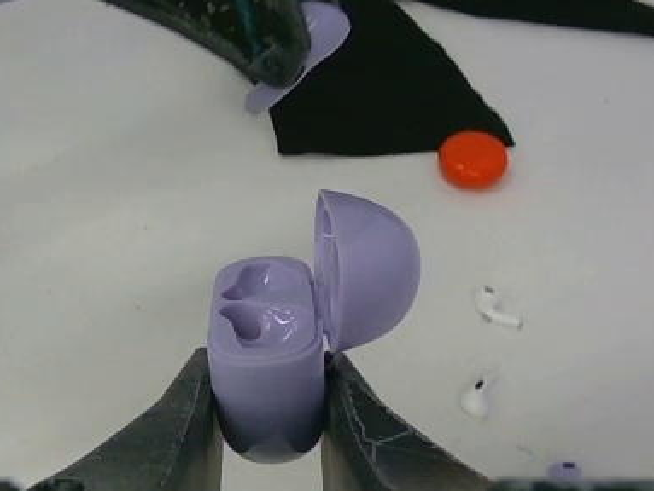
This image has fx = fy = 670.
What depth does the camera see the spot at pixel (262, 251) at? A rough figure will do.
45 cm
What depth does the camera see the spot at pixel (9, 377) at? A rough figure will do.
39 cm
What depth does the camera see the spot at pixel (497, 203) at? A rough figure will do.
48 cm
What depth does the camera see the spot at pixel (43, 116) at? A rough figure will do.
54 cm
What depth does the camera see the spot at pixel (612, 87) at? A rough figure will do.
57 cm
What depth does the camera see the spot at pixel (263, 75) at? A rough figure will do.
15 cm
